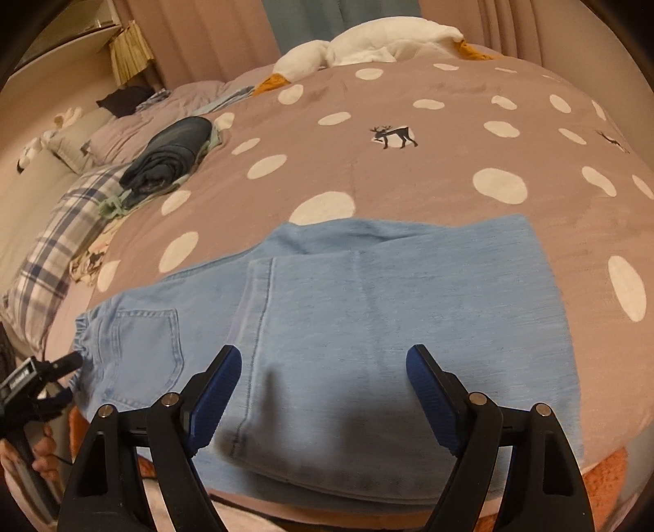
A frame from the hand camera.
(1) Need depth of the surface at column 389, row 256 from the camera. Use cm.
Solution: 17.0
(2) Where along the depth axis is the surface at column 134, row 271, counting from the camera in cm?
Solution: 29.5
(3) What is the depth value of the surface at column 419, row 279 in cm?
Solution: 15.9
